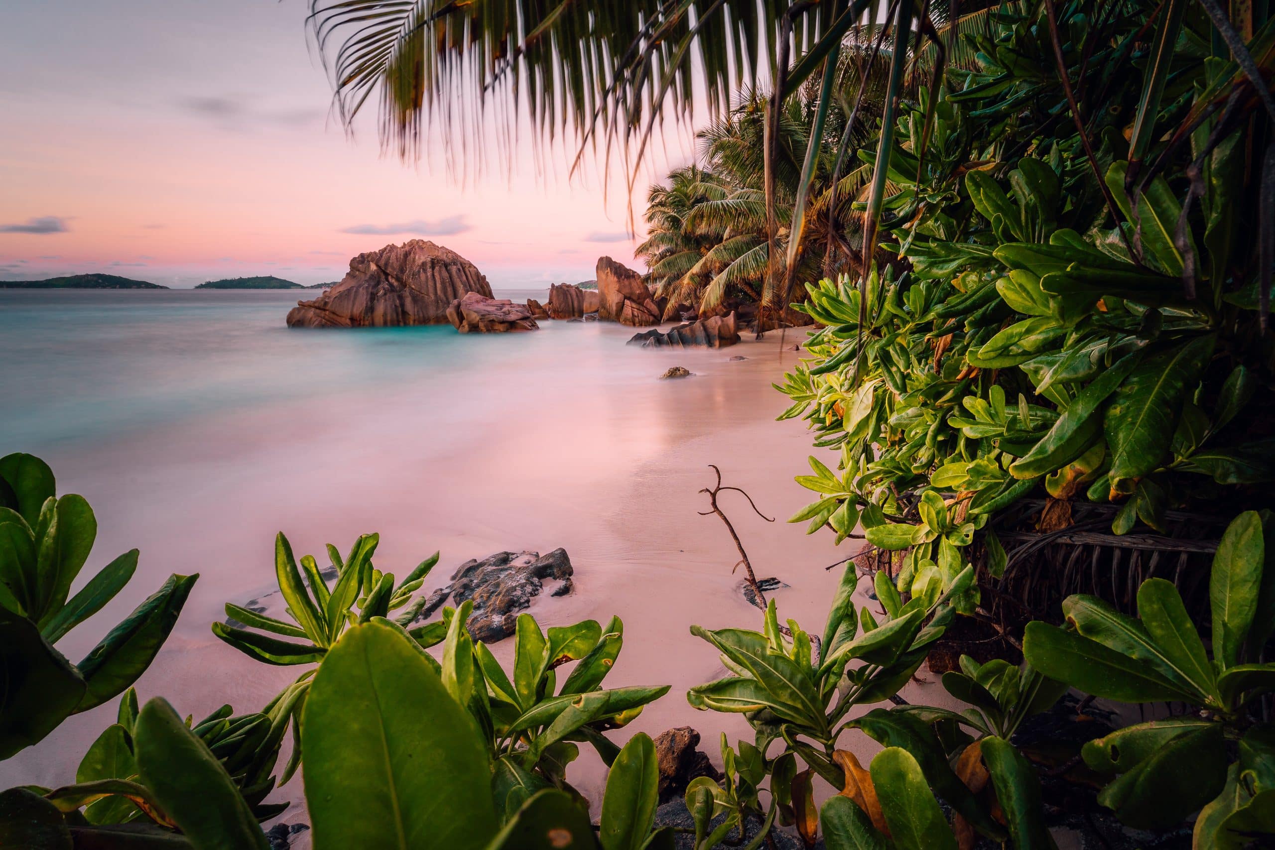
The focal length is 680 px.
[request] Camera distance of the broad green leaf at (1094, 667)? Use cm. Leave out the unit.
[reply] 58.1
